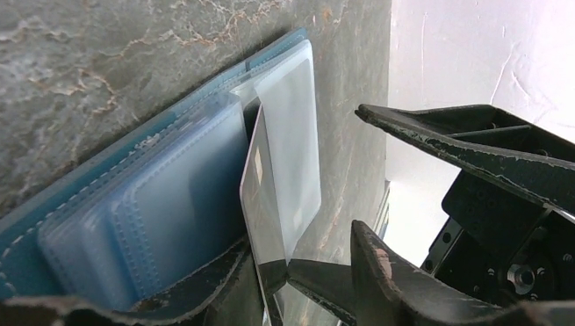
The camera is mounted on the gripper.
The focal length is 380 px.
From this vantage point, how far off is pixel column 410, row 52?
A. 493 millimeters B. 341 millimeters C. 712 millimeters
A
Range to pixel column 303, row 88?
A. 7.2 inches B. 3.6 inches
A
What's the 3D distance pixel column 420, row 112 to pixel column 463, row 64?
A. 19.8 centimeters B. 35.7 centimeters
B
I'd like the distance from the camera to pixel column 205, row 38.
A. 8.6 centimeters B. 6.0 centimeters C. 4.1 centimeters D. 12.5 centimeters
D
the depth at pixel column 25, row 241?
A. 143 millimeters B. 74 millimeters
B
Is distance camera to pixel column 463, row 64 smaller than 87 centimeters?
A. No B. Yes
B
